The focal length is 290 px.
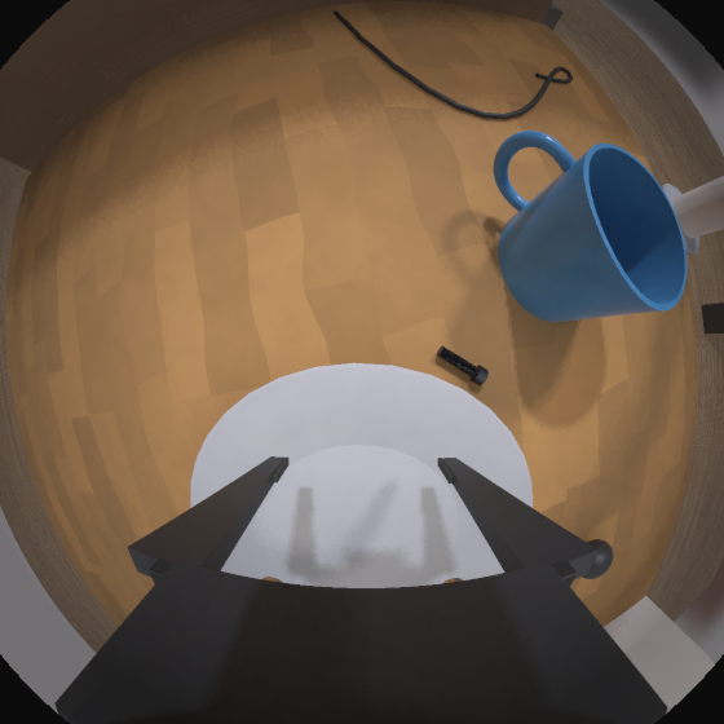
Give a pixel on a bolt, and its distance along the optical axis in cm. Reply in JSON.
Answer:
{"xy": [464, 366], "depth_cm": 17.8}

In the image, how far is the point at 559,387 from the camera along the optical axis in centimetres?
18.7

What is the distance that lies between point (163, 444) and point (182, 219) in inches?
7.36

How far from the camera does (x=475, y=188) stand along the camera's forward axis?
180 mm

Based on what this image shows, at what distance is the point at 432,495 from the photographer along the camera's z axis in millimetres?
189

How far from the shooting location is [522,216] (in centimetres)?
14.6

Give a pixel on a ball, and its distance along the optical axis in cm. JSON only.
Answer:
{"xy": [600, 560], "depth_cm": 15.8}

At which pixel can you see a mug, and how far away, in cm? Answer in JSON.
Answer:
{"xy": [572, 242], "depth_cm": 10.3}

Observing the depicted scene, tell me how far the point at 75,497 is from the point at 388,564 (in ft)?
1.248

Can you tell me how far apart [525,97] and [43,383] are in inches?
24.83

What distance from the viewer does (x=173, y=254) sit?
0.614 ft

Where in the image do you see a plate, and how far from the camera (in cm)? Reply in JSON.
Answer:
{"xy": [361, 477], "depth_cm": 18.9}

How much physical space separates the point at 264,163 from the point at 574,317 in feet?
0.823

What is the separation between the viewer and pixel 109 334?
7.56 inches

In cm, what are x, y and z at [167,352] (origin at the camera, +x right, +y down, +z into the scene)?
(-15.2, -0.8, 19.1)

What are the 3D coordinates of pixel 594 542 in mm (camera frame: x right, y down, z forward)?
(227, 177, 179)

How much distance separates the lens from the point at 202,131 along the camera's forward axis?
18.0cm

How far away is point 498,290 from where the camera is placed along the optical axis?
184mm
